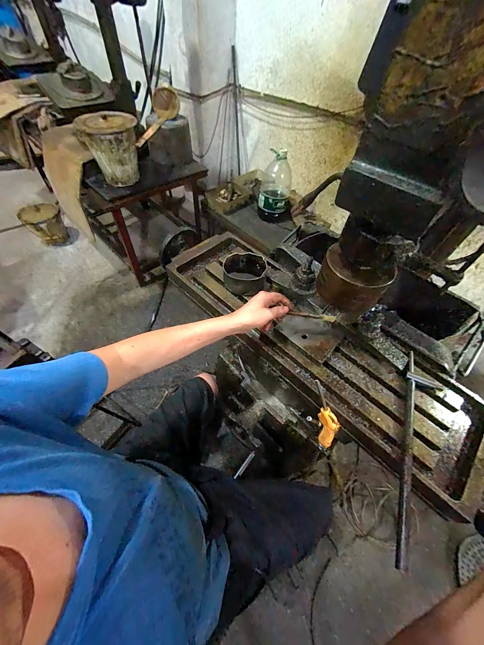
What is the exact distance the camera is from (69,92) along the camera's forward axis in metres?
1.226

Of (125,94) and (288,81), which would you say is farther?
(288,81)

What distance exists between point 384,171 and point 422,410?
45.4 cm

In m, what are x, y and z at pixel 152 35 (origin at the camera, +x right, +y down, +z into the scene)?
(-0.661, -2.118, 1.876)

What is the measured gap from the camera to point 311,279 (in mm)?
577

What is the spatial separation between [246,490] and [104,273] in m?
1.752

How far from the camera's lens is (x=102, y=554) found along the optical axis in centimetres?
20.5

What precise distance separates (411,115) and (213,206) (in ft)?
5.017

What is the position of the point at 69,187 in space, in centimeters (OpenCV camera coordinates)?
(-93.1, -72.9, 137.4)

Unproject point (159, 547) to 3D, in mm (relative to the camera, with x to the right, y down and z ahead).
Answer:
(-88, 241, 271)

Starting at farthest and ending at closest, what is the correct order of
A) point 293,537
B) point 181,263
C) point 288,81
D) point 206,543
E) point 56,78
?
point 288,81, point 56,78, point 181,263, point 293,537, point 206,543

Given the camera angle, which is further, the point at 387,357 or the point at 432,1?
the point at 387,357

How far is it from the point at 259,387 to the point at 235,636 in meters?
1.002

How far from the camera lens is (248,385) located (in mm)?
693

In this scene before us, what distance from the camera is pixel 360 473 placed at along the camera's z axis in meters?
1.184

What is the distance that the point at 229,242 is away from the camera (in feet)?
2.573

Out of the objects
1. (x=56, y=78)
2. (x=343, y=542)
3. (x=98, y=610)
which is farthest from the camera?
(x=56, y=78)

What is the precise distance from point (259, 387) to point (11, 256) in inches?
85.68

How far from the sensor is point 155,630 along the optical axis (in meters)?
0.199

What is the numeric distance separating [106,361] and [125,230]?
6.678 ft

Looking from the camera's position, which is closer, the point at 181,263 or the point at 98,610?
the point at 98,610

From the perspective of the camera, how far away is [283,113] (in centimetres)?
158.5

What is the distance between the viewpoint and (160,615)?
0.697ft
